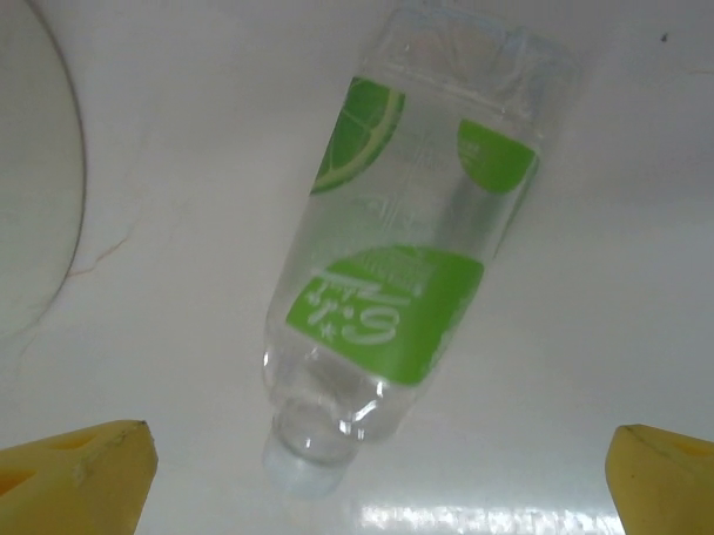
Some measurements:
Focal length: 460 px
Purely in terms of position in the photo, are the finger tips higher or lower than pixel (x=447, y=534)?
Higher.
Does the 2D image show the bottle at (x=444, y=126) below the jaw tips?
No.
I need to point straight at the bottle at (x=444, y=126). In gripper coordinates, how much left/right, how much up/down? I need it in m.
Right 0.015 m, up 0.056 m.
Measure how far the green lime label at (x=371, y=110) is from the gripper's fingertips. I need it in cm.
8.2 cm.
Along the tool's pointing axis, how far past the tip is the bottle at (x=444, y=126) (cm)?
4.8 cm.
